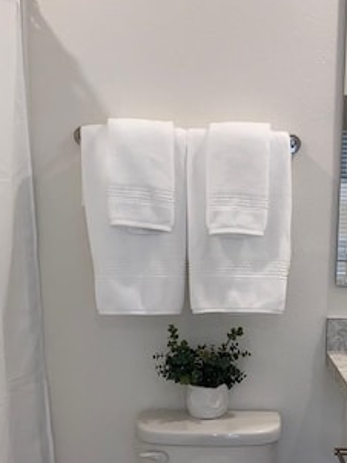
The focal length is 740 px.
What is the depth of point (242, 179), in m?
2.00
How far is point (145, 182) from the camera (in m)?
1.99
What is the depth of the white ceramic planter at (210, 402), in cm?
214.8
